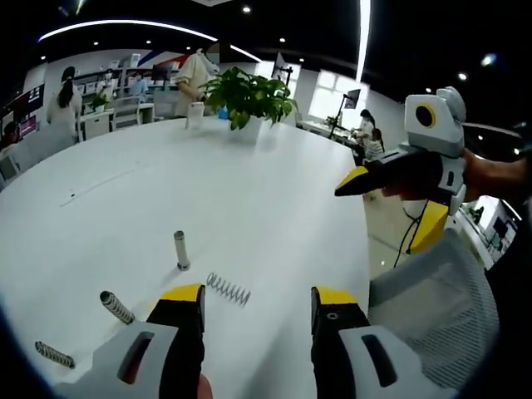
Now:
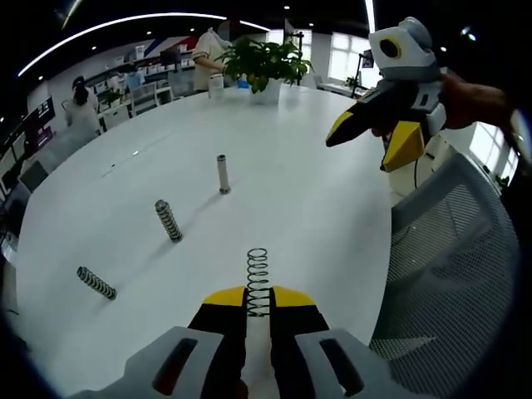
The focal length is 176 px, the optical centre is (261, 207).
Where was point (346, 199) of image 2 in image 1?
[323, 278]
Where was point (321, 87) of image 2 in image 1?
[300, 125]
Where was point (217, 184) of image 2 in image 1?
[175, 258]
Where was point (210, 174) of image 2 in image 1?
[169, 238]
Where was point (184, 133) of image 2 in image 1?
[151, 169]
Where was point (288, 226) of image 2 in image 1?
[256, 319]
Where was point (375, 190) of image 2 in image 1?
[354, 262]
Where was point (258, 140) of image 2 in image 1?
[228, 193]
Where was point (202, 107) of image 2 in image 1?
[176, 137]
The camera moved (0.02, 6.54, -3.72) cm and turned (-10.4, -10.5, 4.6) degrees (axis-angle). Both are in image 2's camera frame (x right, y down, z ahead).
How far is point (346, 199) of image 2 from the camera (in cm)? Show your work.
Same point in image 1: (323, 278)
Lens distortion: too large to triangulate
Depth by eye ≈ 25.6 cm
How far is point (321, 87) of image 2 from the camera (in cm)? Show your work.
Same point in image 1: (300, 125)
Lens distortion: too large to triangulate
Depth by eye ≈ 263.1 cm
